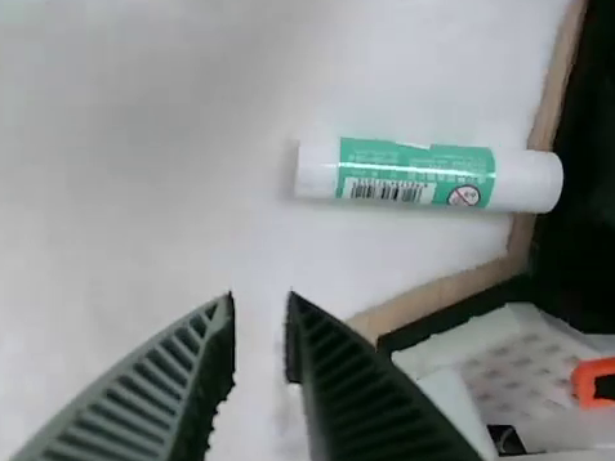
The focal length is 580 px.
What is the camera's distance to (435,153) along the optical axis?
0.590ft

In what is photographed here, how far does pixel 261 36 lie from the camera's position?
6.60 inches

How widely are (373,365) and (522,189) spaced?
0.10 m

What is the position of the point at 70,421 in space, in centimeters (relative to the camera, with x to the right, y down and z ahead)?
(-3.8, 3.1, 9.4)

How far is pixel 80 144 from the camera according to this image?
179mm

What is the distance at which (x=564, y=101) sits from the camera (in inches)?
7.27

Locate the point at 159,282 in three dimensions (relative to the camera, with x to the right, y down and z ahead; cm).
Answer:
(-5.3, 1.9, 20.8)

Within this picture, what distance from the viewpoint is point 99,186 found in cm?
18.7

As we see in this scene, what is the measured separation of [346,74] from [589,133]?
74 millimetres

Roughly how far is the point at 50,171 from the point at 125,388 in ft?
0.35

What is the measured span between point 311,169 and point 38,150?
8.7cm

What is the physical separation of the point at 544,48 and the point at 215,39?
0.317ft

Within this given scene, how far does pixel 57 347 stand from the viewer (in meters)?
0.22

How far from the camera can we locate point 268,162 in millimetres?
188

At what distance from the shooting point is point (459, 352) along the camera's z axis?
7.76 inches

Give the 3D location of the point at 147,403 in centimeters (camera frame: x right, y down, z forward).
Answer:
(-2.7, 2.9, 9.9)

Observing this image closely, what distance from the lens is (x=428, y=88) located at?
180 mm

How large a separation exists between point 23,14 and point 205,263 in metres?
0.10
